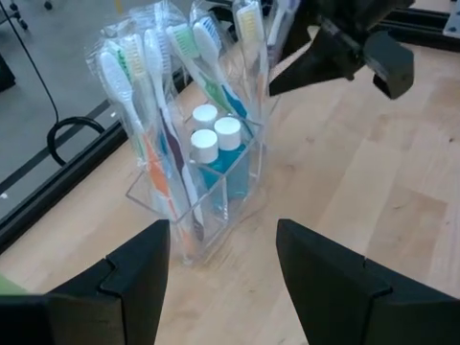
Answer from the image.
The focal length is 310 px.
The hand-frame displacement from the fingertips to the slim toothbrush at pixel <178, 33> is 21 mm left, 75 mm up and 138 mm forward.
